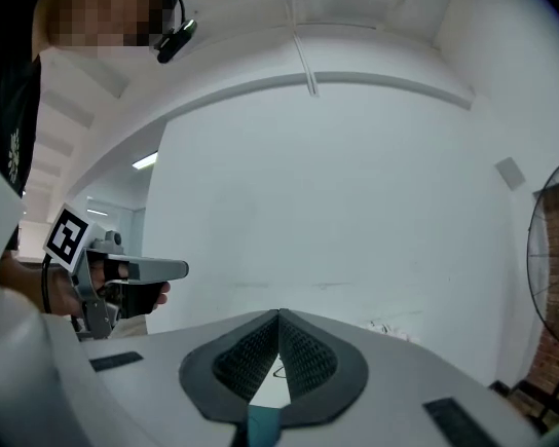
Operator: Need to know the nearer one: the spot at [244, 271] or the spot at [271, 95].
[a] the spot at [271, 95]
[b] the spot at [244, 271]
Robot: [b] the spot at [244, 271]
Operator: How long would a straight line from the spot at [155, 141] to the spot at [271, 95] be?
[a] 61 cm
[b] 108 cm
[c] 191 cm
[d] 34 cm
Robot: [b] 108 cm
Operator: How much further away from here is the spot at [234, 143] than the spot at [411, 271]?
[a] 25 cm
[b] 124 cm
[c] 43 cm
[d] 73 cm
Robot: [a] 25 cm
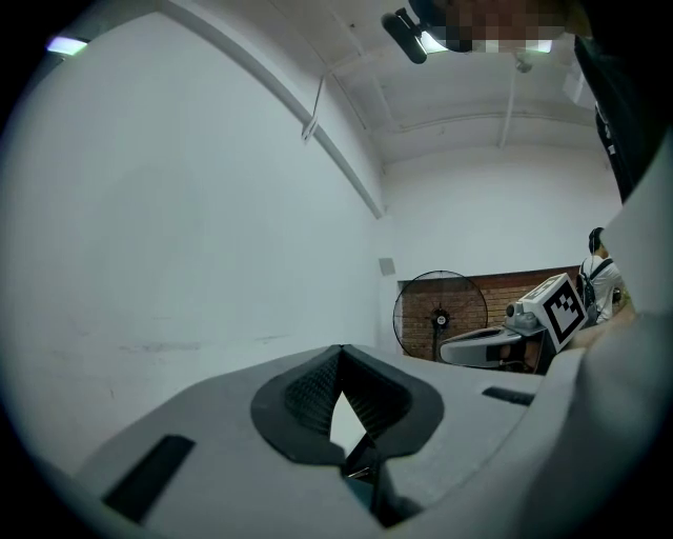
Operator: Need to know the nearer one: the spot at [454, 236] or the spot at [243, 281].
[a] the spot at [243, 281]
[b] the spot at [454, 236]
Robot: [a] the spot at [243, 281]
Operator: How long would a straight line from the spot at [454, 236] to the spot at [344, 332] be?
[a] 551 cm
[b] 79 cm
[c] 289 cm
[d] 151 cm
Robot: [d] 151 cm
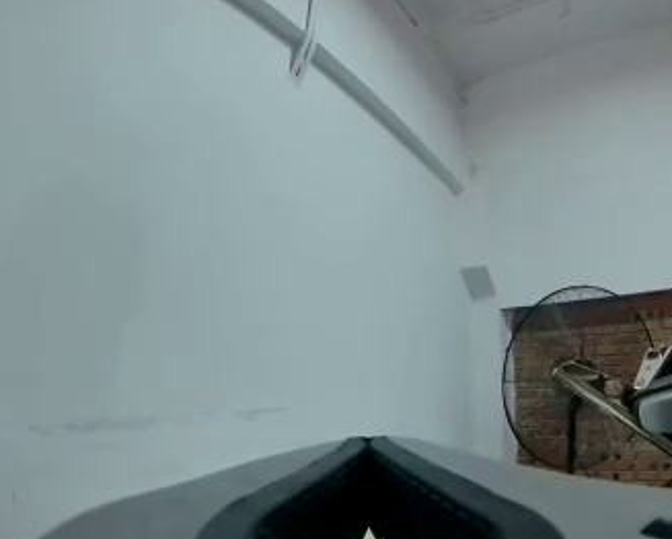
Operator: Need to know the nearer one: the spot at [313, 42] or the spot at [107, 81].
[a] the spot at [107, 81]
[b] the spot at [313, 42]
Robot: [a] the spot at [107, 81]
Operator: How long would a straight line from the spot at [241, 214] to the spot at [107, 81] be?
[a] 24 cm
[b] 114 cm
[c] 40 cm
[d] 68 cm
Robot: [c] 40 cm
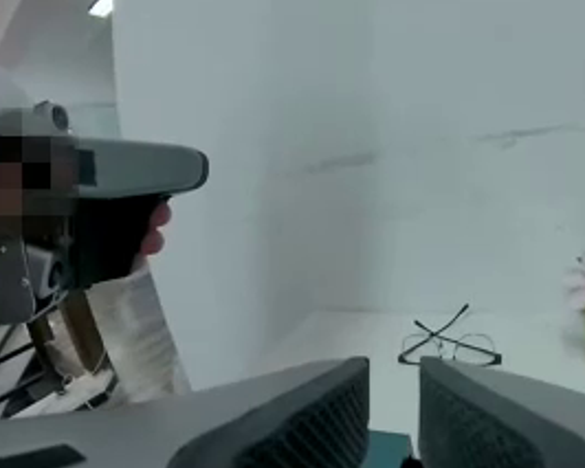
Operator: Need to know the nearer one: the spot at [465, 60] or the spot at [335, 20].
[a] the spot at [335, 20]
[b] the spot at [465, 60]
Robot: [b] the spot at [465, 60]
Operator: How long would a straight line from the spot at [335, 20] to the spot at [524, 104] be?
[a] 35 cm
[b] 145 cm
[c] 71 cm
[d] 295 cm
Robot: [a] 35 cm
